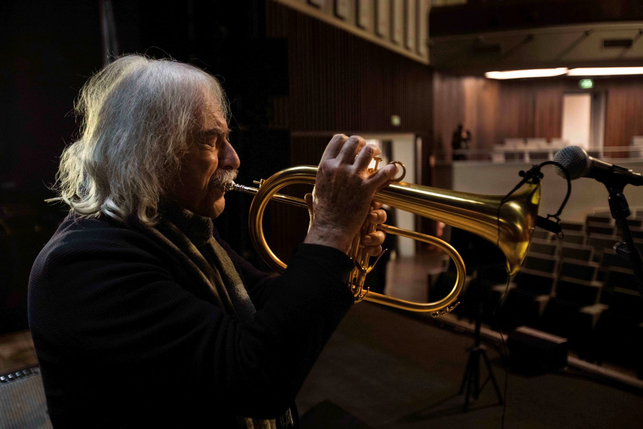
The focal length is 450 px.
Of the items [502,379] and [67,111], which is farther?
[67,111]

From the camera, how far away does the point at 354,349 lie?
3439 mm

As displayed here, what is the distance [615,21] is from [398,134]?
14.6ft

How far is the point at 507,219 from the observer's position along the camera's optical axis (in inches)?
39.8

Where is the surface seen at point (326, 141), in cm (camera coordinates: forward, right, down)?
(609, 7, -98)

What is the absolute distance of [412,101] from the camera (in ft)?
27.7

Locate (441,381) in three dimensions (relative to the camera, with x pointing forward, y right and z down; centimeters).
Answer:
(298, 80, 111)

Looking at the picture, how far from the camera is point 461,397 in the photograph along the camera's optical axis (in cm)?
277

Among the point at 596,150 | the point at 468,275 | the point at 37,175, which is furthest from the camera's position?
the point at 596,150

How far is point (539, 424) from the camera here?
235cm

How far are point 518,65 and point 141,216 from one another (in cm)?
927

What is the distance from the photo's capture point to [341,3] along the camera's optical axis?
20.8 feet

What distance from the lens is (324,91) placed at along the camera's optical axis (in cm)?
607

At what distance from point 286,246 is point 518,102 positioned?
9.06m

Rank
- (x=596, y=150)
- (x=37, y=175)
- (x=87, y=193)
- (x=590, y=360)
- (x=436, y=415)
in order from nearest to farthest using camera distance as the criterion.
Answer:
(x=87, y=193) → (x=436, y=415) → (x=590, y=360) → (x=37, y=175) → (x=596, y=150)

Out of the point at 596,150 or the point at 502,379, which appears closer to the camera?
the point at 502,379

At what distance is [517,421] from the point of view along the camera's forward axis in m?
2.39

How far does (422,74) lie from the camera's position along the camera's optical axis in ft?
28.7

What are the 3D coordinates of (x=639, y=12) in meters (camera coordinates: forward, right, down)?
(7.96, 5.64, -3.57)

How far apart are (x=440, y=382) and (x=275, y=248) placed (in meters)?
2.51

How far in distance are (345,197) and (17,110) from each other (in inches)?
145

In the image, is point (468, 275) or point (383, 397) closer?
point (383, 397)

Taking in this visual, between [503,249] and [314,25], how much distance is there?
5480 mm
